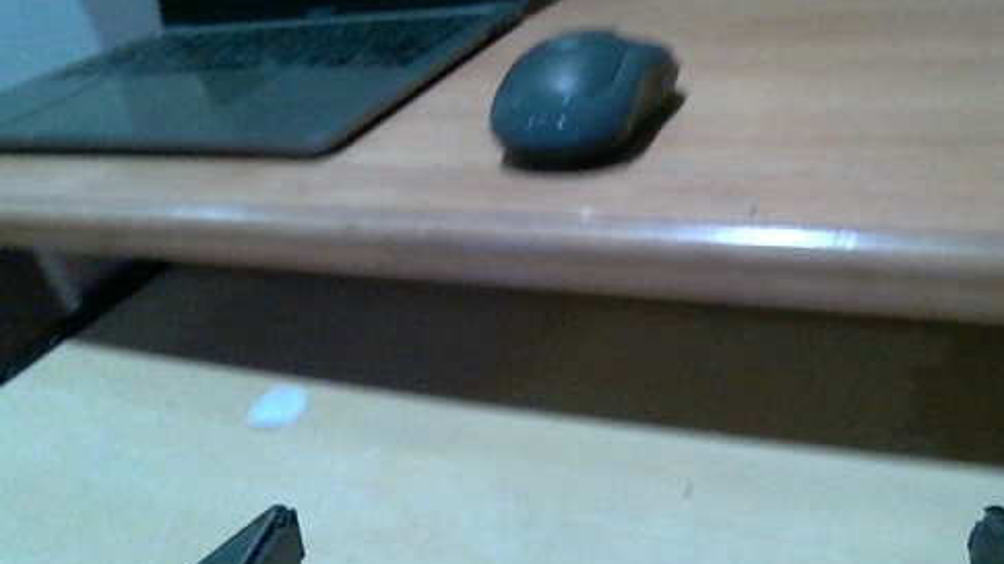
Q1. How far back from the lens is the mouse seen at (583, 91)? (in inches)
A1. 11.9

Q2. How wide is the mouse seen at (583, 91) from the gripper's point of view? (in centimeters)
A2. 7.2

